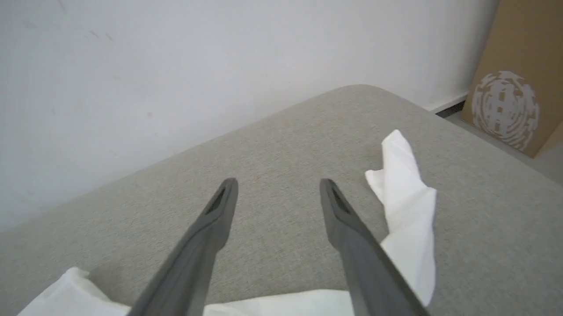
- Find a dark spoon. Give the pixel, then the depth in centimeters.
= no dark spoon visible
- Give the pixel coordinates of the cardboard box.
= x=519, y=83
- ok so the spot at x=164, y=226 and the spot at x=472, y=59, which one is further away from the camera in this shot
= spot at x=472, y=59
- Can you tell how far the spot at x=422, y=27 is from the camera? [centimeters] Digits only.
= 54.2
